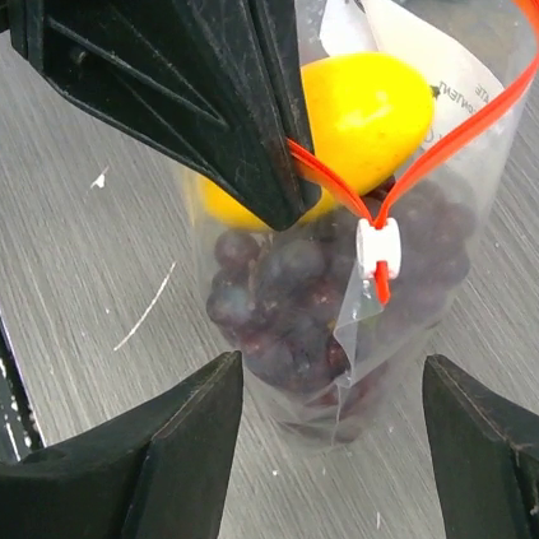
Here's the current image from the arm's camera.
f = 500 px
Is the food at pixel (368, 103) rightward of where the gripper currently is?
Yes

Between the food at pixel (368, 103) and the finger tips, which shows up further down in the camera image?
In the camera image, the finger tips appear further down.

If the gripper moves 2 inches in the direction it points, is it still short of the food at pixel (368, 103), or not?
Yes

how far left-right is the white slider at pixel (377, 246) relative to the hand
That's 0.5 inches right.

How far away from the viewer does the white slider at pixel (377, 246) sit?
I'd estimate 5.0 inches.

